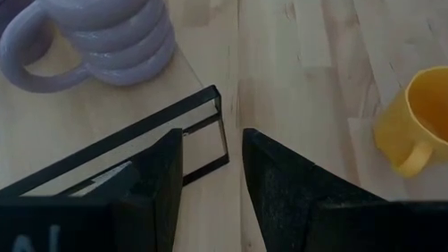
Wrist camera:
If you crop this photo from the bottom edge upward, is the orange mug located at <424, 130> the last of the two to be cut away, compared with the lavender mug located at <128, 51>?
no
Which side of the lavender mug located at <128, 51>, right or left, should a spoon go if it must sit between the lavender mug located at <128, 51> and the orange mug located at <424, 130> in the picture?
right
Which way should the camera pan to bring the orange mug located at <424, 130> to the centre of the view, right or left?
right
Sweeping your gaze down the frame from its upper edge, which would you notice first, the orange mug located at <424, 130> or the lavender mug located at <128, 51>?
the lavender mug
